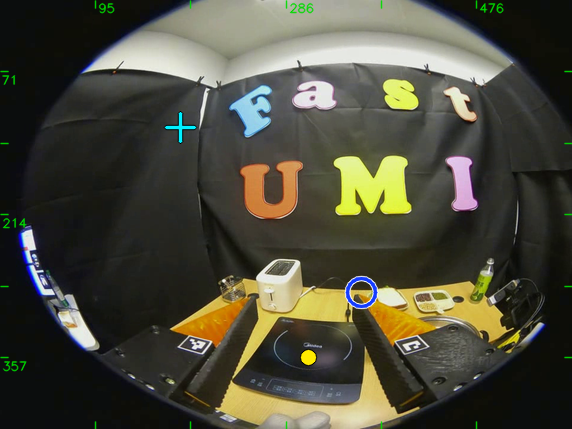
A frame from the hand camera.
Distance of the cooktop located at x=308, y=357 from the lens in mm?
~310 mm
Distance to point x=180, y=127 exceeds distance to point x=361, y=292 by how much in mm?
~156 mm
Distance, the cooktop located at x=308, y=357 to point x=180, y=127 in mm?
~1195 mm
